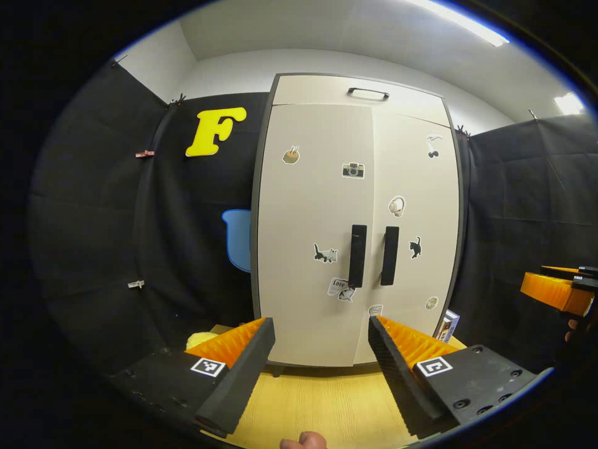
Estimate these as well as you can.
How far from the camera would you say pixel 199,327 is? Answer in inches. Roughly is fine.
about 33 inches
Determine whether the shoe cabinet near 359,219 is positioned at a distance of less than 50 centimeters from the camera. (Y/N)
Y
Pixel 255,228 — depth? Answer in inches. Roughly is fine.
about 17 inches
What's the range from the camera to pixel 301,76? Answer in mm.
about 438 millimeters
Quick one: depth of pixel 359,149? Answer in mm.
about 397 millimeters
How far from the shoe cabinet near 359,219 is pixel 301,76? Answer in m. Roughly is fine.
about 0.51 meters
